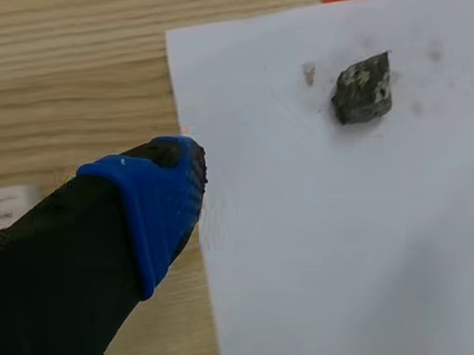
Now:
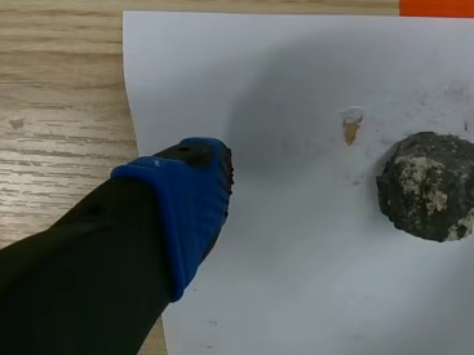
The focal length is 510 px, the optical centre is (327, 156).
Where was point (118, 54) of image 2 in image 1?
[165, 57]
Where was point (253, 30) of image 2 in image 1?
[243, 28]
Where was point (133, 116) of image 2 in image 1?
[175, 94]
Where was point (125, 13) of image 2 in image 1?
[167, 32]
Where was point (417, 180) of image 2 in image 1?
[352, 75]
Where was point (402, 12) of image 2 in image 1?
[323, 2]
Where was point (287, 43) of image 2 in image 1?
[263, 31]
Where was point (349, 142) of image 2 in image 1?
[310, 85]
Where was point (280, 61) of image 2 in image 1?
[261, 42]
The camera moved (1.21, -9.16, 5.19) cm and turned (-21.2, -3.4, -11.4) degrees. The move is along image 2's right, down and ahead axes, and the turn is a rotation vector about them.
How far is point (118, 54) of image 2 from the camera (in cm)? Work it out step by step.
Same point in image 1: (165, 57)
Lens distortion: small
With the camera's turn undone = (165, 57) rotated by (21.2, 3.4, 11.4) degrees = (220, -194)
Shift in y = -194 - 54 = -248 px
Pixels from centre = -194 - 156 = -350 px
Depth = (focal length × move down - pixels from centre × move ahead) / shift = (510 × (-9.16) - (-350) × 5.19) / (-248) = (-4671.6 - (-1816.5)) / (-248) = -2855.1 / (-248) = 11.5 cm
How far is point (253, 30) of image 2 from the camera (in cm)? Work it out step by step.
Same point in image 1: (243, 28)
Lens distortion: small
With the camera's turn undone = (243, 28) rotated by (21.2, 3.4, 11.4) degrees = (314, -217)
Shift in y = -217 - 30 = -247 px
Pixels from centre = -217 - 156 = -373 px
Depth = (focal length × move down - pixels from centre × move ahead) / shift = (510 × (-9.16) - (-373) × 5.19) / (-247) = (-4671.6 - (-1935.87)) / (-247) = -2735.73 / (-247) = 11.1 cm
